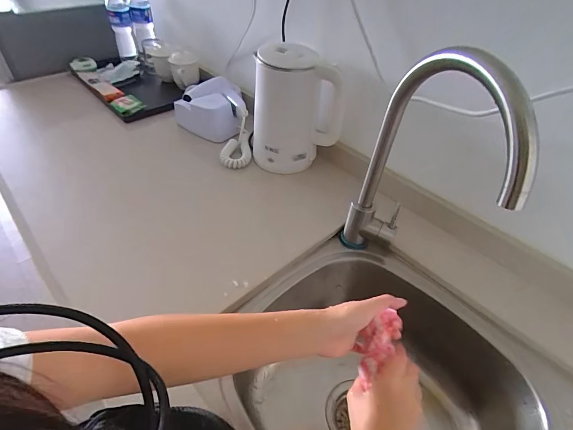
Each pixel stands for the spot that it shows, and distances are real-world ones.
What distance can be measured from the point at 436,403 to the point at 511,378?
5.27 inches

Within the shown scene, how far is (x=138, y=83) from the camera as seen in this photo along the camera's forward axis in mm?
941

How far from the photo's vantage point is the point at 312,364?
598 mm

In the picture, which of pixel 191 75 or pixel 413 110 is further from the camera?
pixel 191 75

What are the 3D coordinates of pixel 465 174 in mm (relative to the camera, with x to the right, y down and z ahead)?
(320, -73, 599)

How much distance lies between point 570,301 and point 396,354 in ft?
1.105

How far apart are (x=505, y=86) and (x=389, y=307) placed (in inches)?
9.79

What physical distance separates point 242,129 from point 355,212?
1.192ft

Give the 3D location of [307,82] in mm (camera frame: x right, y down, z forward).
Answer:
(37, -233, 591)

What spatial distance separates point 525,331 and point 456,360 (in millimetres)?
121

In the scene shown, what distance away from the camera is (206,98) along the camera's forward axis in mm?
761

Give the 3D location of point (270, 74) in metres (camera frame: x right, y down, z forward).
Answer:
(-0.027, -0.245, 0.586)

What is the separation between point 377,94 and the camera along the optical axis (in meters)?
0.624

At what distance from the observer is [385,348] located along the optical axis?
0.385m

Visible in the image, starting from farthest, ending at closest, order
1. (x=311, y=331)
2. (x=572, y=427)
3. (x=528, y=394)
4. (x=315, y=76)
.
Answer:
(x=315, y=76)
(x=528, y=394)
(x=572, y=427)
(x=311, y=331)

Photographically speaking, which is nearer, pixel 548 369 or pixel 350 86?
pixel 548 369

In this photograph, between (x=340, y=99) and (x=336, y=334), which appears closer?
(x=336, y=334)

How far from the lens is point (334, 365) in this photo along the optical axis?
60.5 cm

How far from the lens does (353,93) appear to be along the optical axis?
617 millimetres

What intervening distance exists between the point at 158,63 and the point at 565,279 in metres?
1.026

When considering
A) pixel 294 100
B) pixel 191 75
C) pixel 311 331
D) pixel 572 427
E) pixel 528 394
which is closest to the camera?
pixel 311 331

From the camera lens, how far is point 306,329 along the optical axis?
0.346 meters

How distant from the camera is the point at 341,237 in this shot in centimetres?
60.7
